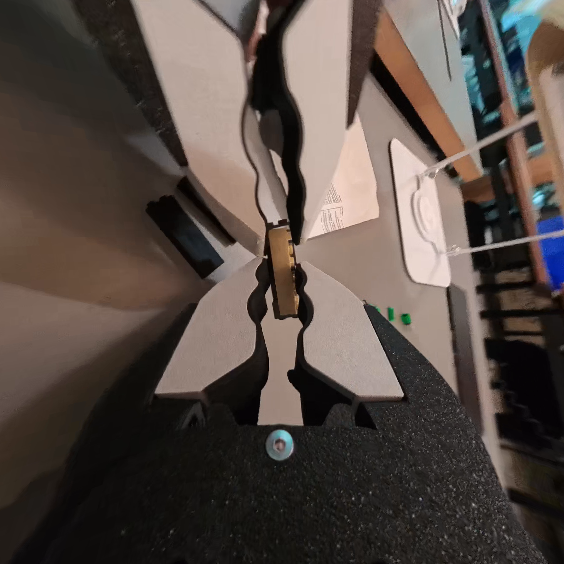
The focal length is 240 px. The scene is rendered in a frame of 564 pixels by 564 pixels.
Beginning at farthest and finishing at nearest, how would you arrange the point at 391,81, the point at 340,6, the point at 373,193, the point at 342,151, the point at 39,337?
the point at 391,81 > the point at 373,193 > the point at 342,151 > the point at 39,337 > the point at 340,6

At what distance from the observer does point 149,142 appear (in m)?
0.139

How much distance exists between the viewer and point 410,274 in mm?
323

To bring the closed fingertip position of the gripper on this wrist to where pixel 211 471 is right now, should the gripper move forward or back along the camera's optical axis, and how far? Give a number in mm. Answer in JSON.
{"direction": "back", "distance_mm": 98}

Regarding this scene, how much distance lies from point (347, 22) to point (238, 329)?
0.111 metres

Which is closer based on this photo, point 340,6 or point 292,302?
point 340,6

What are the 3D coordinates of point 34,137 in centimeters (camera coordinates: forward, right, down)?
(10.7, -11.2, -6.6)

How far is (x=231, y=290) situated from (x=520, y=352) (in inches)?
75.95

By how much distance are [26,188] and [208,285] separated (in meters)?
0.090

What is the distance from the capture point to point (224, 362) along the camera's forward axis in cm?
7.1

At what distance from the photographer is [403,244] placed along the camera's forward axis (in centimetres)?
32.6

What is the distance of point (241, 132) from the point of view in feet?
0.277

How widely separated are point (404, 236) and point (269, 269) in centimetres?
27.3

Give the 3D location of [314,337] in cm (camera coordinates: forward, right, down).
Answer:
(8.0, 1.1, 1.9)

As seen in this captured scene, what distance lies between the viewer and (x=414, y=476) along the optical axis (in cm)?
4.5

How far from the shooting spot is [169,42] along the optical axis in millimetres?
66

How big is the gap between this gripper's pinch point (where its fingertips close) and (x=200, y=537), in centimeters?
11.7

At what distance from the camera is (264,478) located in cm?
4.5

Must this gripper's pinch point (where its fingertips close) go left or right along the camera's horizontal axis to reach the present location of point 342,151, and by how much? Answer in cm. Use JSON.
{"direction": "right", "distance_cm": 6.3}

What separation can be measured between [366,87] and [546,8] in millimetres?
174

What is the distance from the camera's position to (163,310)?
5.12 inches

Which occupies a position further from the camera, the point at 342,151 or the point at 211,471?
the point at 342,151

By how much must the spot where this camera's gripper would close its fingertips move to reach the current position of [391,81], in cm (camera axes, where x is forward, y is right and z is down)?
(25.4, 18.4, -32.7)

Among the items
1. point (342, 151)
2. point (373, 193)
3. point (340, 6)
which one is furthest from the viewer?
point (373, 193)

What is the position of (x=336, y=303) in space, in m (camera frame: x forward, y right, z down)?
(0.095, 0.022, 0.009)

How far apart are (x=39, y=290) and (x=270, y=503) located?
0.403 feet
